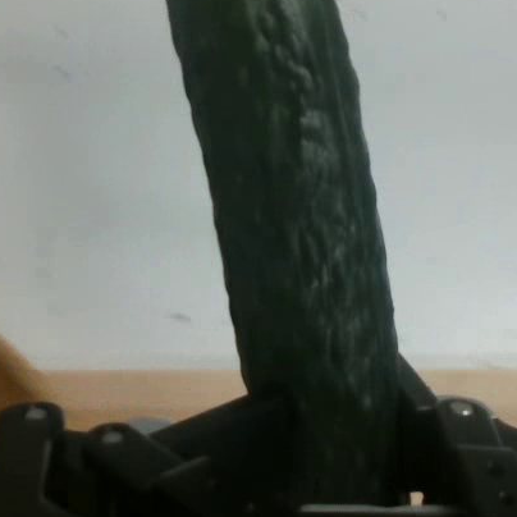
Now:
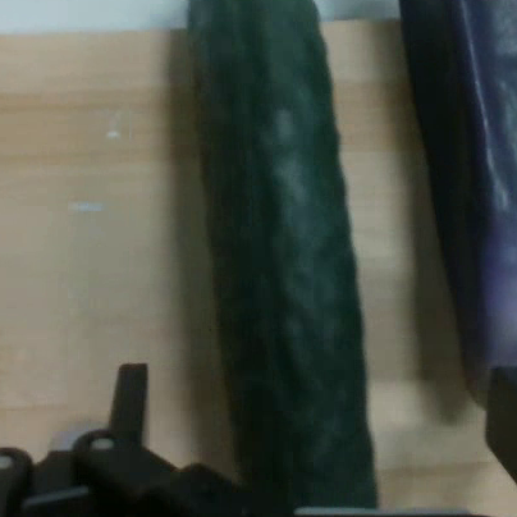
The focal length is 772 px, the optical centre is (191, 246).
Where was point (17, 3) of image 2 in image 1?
[481, 334]
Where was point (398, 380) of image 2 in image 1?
out of view
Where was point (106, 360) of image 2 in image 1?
out of view
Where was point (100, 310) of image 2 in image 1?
out of view
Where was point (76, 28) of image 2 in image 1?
out of view
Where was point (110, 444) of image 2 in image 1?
on the gripper
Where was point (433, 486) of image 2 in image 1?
out of view
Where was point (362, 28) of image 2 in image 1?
out of view
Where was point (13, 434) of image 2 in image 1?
out of view
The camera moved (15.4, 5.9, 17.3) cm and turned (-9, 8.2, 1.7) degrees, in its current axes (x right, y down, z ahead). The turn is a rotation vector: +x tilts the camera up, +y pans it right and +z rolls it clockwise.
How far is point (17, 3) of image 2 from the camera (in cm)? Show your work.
Same point in image 1: (481, 334)
Lens distortion: small
Corrected for the turn = (481, 334) rotated by (9, -8.2, -1.7) degrees = (360, 204)
Shift in x = 360 − 17 = 343 px
Pixels from centre = 360 − 191 = 169 px
Depth = (focal length × move right − pixels from centre × move ahead) / shift = (772 × 15.4 − 169 × 17.3) / 343 = (11888.8 − 2923.7) / 343 = 8965.1 / 343 = 26.1 cm
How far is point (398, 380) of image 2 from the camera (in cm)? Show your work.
Same point in image 1: out of view, so can't triangulate
Depth by eye ≈ 21.6 cm
